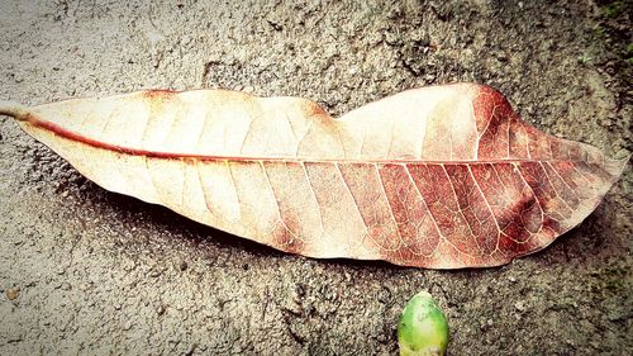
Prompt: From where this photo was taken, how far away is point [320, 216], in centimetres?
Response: 21 cm

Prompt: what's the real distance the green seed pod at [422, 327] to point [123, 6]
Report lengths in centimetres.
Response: 14 cm

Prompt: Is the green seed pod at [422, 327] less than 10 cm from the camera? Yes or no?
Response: No

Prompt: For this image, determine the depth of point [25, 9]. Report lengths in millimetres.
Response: 227 mm

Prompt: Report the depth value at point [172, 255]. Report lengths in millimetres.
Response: 214 mm

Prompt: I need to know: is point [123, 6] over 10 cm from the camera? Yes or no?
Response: Yes

